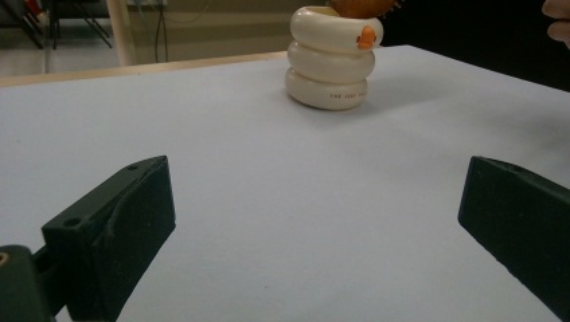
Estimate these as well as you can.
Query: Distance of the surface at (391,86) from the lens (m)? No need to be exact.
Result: 0.44 metres.
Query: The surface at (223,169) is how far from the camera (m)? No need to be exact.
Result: 0.23 metres.
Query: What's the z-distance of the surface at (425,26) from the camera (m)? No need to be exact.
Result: 0.86 metres.
